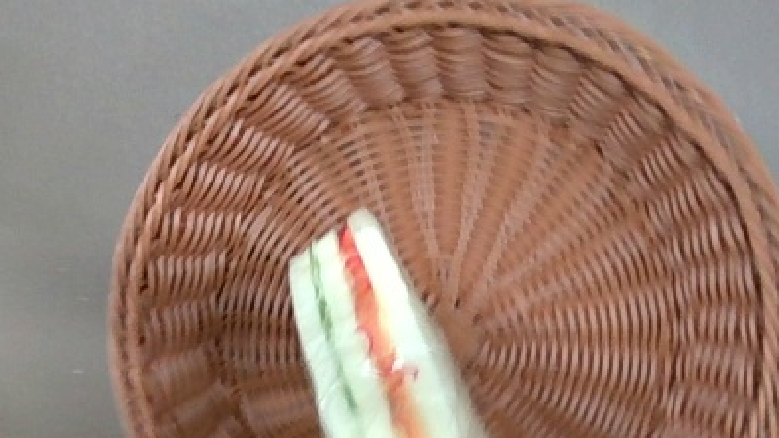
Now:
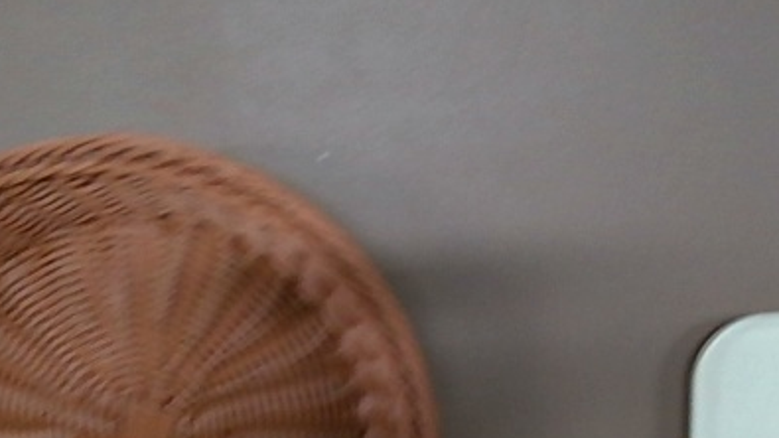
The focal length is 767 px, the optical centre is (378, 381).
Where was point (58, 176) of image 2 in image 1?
[515, 29]
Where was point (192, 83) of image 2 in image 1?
out of view
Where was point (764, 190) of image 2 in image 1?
out of view
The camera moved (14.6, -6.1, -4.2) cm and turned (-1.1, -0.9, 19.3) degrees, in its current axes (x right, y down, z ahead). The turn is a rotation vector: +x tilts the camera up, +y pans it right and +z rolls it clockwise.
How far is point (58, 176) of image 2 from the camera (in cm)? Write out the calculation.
Same point in image 1: (515, 29)
Lens distortion: small
With the camera's turn undone = (515, 29) rotated by (1.1, 0.9, -19.3) degrees = (401, -17)
Parallax in x = 401 - 58 = 343 px
Pixels from centre = 401 - 378 = 23 px
Depth = (focal length * move right - pixels from centre * move ahead) / parallax = (767 * 14.6 - 23 * (-4.2)) / 343 = (11198.2 - (-96.6)) / 343 = 11294.8 / 343 = 32.9 cm
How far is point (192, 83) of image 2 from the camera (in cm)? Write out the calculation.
Same point in image 1: out of view, so can't triangulate
Depth by eye ≈ 37.2 cm
